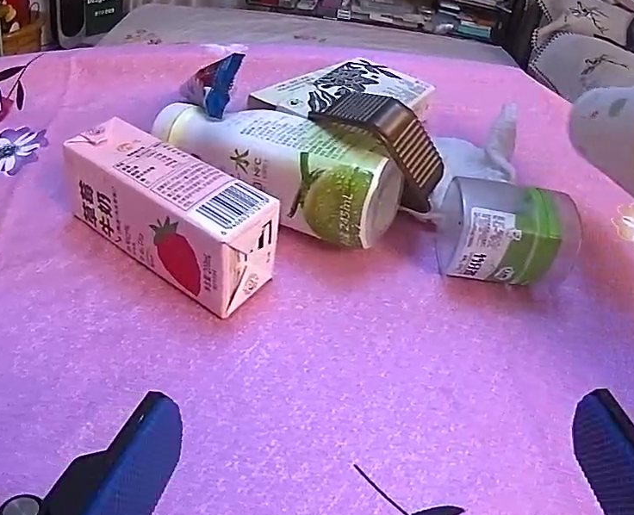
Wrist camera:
| the spot at (146, 68) or the pink flowered cloth at (290, 382) nearer camera | the pink flowered cloth at (290, 382) |
| the brown plastic box at (385, 141) z-depth | 25.6 centimeters |
| the pink strawberry milk carton at (178, 219) depth from viewpoint | 22.4 centimeters |
| true distance the green-label bottle at (290, 171) to the pink flowered cloth at (290, 382) | 10.4 centimeters |
| the small green-capped jar at (506, 232) depth (from camera) | 25.5 centimeters |
